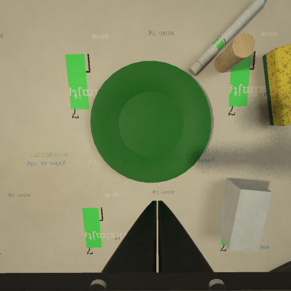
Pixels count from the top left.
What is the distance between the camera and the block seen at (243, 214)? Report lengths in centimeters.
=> 20.9 cm
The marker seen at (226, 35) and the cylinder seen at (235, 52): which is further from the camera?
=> the marker
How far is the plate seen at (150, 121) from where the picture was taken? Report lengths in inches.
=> 9.4 in
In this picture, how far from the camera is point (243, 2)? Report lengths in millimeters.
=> 203 mm
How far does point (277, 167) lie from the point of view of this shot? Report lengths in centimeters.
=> 23.7 cm
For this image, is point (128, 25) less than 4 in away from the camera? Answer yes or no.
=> no
